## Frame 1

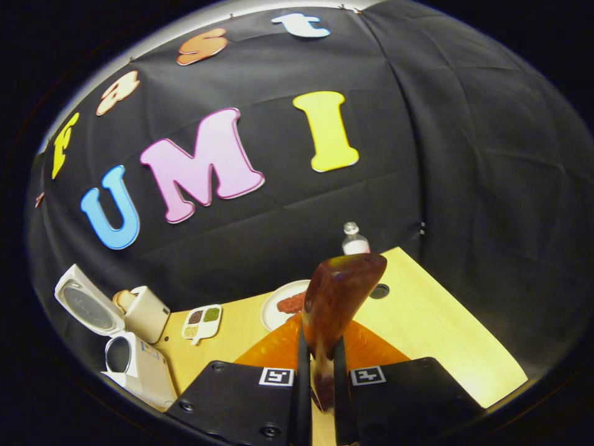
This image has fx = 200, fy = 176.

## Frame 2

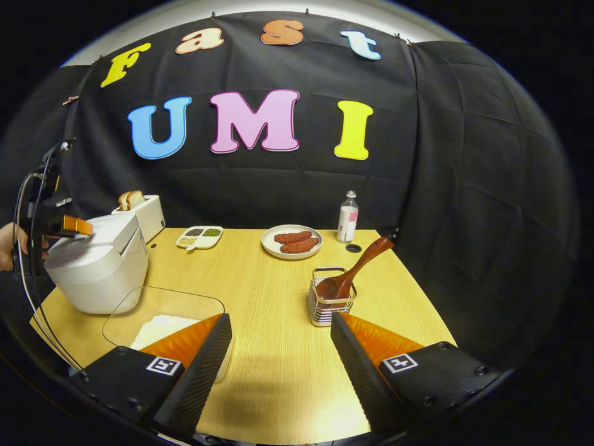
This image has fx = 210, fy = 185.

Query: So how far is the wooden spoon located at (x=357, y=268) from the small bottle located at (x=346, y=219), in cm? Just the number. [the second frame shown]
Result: 33.9
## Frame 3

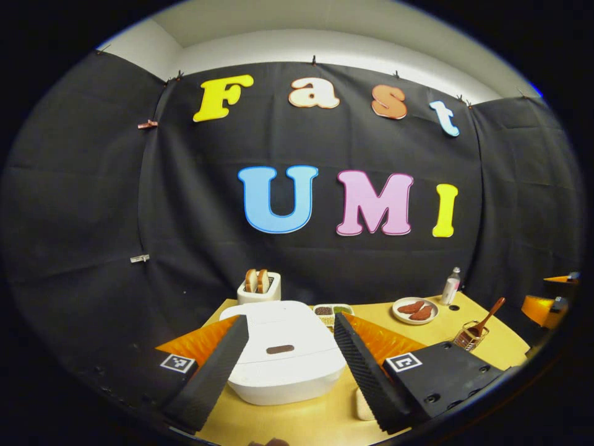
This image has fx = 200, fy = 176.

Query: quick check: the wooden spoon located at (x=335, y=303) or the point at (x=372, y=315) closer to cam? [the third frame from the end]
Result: wooden spoon located at (x=335, y=303)
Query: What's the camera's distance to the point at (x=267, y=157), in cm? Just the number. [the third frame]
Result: 76.3
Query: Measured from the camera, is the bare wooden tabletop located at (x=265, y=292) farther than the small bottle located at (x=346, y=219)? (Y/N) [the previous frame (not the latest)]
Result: N
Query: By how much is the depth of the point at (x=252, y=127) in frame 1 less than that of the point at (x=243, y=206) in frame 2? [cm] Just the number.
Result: 31.4
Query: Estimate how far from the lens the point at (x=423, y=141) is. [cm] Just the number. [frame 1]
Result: 59.1
